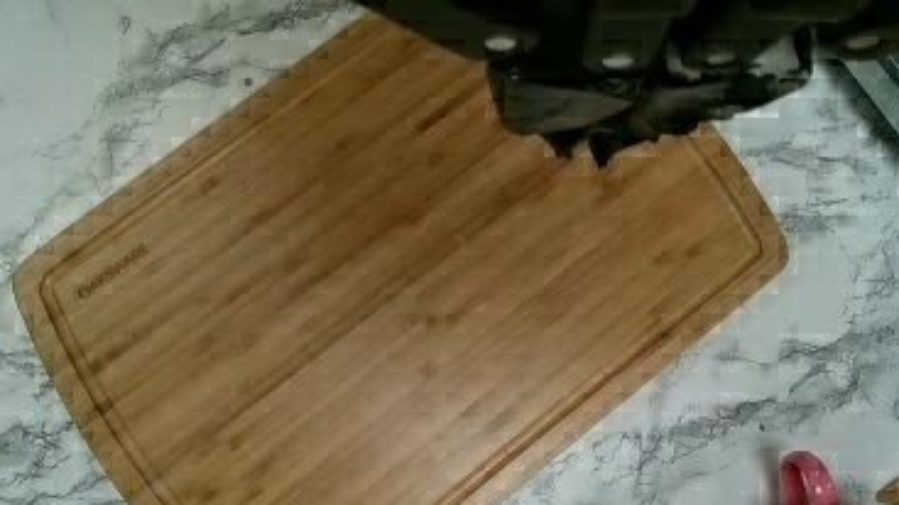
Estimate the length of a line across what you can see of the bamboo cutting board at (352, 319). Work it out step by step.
Real size ≈ 33.4 cm
Edges: (121, 489), (568, 162)
Apparent size = sqrt((568 - 121)^2 + (489 - 162)^2) = 554 px
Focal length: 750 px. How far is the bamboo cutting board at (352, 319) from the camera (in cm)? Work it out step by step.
Depth = focal length * real size / apparent size = 750 * 33.4 / 554 = 45.2 cm
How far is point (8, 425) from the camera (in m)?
0.458
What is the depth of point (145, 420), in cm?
45.1
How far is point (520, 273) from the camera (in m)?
0.466
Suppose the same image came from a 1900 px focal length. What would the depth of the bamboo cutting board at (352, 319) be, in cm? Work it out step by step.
Depth = focal length * real size / apparent size = 1900 * 33.4 / 554 = 114.5 cm
